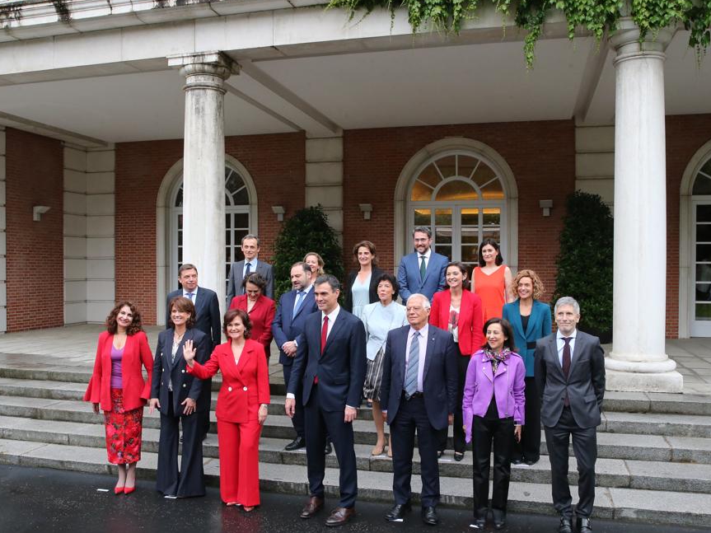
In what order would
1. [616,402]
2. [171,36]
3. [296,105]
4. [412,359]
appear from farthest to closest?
[296,105], [171,36], [616,402], [412,359]

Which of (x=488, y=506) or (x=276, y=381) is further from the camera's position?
(x=276, y=381)

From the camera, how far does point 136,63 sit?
7797 millimetres

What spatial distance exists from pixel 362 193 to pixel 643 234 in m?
6.32

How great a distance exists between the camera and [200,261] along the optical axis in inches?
294

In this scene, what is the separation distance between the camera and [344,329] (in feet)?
15.2

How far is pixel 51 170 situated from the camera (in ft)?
41.4

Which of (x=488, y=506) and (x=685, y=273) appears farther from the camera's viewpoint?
(x=685, y=273)

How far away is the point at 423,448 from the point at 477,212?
25.4 feet

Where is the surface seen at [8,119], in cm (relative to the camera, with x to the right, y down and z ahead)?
(-600, -254, 1107)

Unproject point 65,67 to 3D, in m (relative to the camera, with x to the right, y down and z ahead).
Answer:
(-3.60, -2.46, 7.96)

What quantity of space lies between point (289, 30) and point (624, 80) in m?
3.55

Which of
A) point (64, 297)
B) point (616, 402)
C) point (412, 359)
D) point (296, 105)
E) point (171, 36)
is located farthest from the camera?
point (64, 297)

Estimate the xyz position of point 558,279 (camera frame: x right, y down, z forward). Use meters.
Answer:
(3.12, 0.20, 10.09)

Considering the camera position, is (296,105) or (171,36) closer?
(171,36)

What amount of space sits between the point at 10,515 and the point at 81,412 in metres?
1.93

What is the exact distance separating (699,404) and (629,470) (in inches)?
51.4

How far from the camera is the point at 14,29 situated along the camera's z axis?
25.7 ft

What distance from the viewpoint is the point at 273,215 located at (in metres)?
12.5

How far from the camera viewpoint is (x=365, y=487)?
507 centimetres

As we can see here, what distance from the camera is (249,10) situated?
725 cm

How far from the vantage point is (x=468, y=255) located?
11.9 m

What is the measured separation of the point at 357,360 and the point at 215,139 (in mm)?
3900
